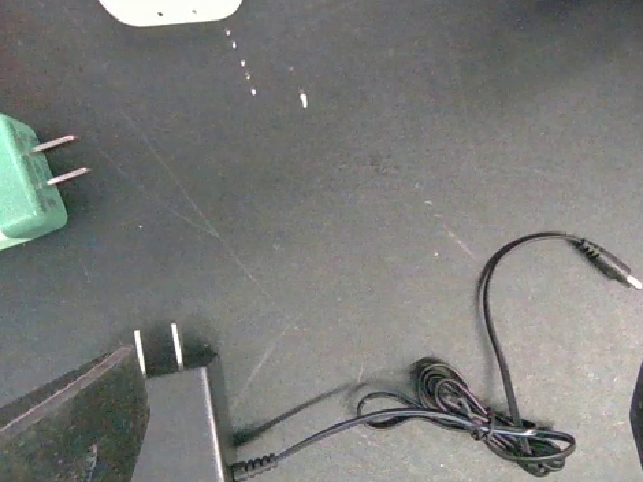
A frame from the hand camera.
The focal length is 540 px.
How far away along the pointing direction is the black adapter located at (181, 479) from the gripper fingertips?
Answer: about 46 mm
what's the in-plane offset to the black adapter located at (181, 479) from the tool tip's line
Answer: left: 69 mm, down: 87 mm
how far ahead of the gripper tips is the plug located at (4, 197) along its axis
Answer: about 84 mm
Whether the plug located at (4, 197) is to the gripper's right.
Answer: no
